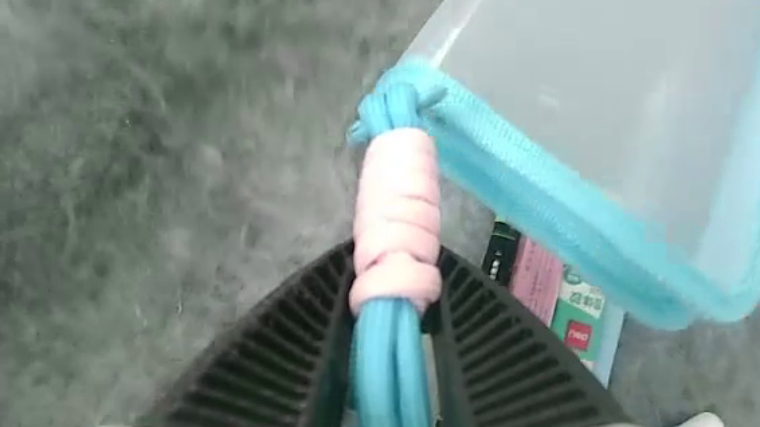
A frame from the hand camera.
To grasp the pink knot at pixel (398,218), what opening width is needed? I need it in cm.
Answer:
1.7 cm
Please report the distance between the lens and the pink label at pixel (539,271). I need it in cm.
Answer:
21.6 cm
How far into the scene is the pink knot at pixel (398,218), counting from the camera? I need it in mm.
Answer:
115 mm
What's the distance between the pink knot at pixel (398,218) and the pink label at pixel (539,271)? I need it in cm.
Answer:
11.3 cm
